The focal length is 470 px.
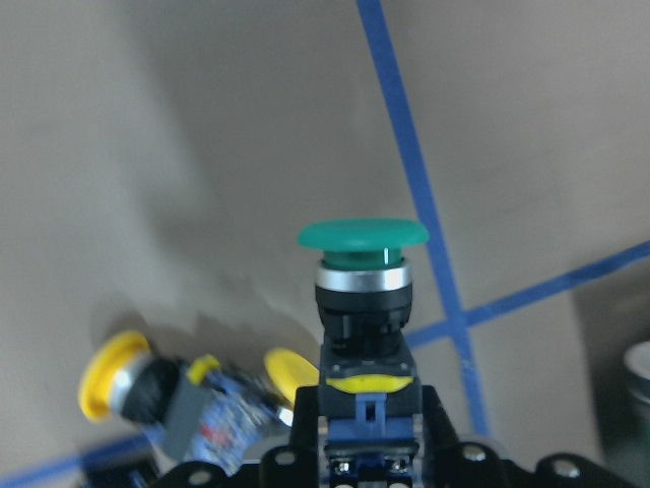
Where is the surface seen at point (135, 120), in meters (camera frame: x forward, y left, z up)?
(0.197, 0.080, 0.052)

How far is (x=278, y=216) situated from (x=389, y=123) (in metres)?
0.066

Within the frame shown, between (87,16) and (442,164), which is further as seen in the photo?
(442,164)

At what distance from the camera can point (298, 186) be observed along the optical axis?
21.5 cm

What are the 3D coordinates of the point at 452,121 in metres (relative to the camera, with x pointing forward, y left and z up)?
(0.220, -0.058, 0.058)

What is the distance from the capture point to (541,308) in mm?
253

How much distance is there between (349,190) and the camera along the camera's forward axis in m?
0.220

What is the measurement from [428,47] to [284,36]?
0.209ft

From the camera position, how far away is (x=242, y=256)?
219 millimetres

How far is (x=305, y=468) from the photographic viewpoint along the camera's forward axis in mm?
109

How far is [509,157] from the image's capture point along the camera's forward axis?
0.752 feet

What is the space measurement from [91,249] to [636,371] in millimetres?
241

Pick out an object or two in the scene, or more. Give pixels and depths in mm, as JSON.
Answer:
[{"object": "green button", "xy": [364, 236], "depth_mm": 130}]

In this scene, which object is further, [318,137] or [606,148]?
[606,148]

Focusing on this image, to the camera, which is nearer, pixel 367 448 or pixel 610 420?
pixel 367 448

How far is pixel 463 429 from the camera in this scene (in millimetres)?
264

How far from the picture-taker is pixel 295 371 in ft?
0.690

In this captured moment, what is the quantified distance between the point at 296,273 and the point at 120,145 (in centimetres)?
9.5
